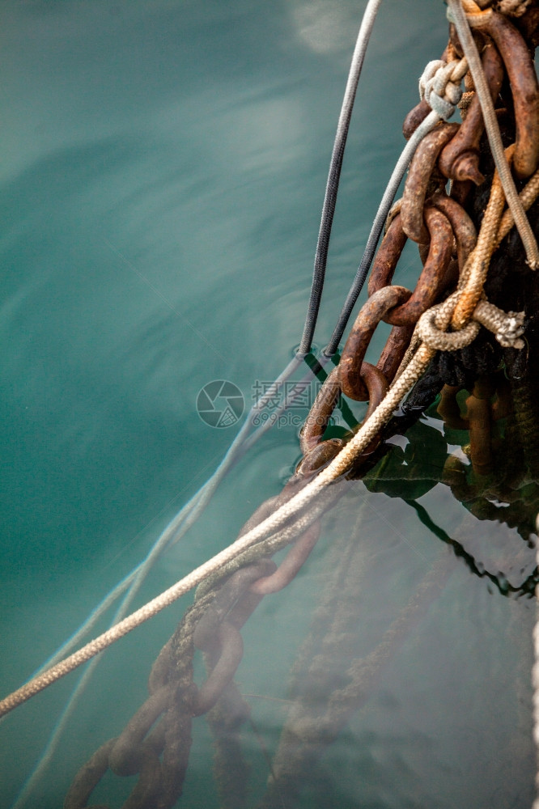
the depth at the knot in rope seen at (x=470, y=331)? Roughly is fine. Looks like 75 centimetres.
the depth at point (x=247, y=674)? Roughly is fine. Looks like 85 centimetres.
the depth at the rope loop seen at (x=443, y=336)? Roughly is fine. Looks like 74 centimetres.
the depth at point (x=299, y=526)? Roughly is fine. Looks like 88 centimetres.
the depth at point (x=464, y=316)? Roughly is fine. Looks like 74 centimetres.
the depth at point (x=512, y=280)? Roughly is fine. Looks like 77 centimetres.
